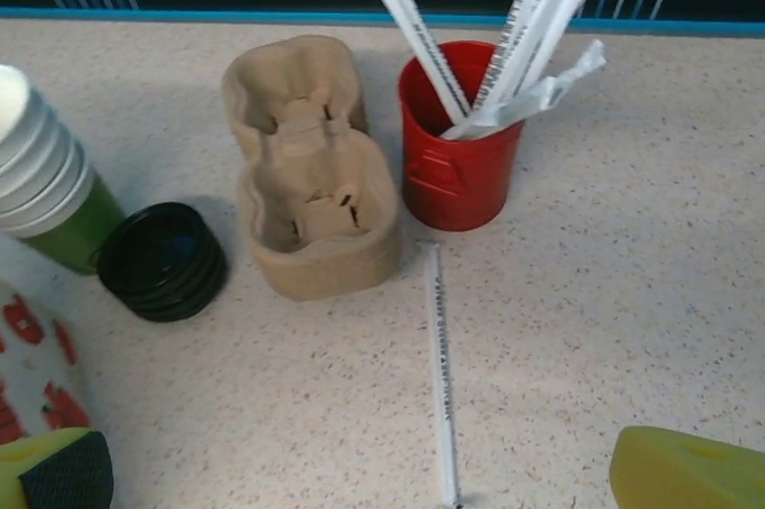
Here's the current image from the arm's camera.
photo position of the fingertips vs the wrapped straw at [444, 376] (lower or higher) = lower
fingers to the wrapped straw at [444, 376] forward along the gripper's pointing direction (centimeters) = 23.0
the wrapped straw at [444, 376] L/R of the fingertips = right
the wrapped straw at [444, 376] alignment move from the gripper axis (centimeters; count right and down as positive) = (6.7, 16.6)
